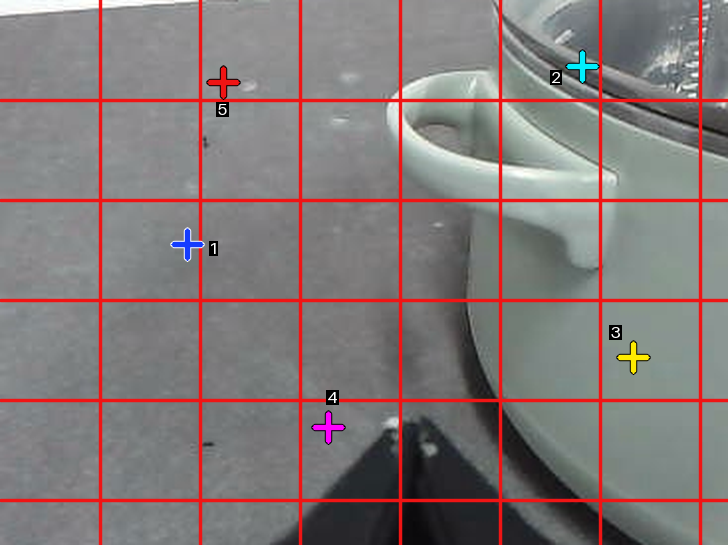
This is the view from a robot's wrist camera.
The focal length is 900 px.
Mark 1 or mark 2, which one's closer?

mark 2

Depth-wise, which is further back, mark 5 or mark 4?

mark 5

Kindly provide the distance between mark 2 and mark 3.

0.071 meters

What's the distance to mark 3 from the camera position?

0.217 meters

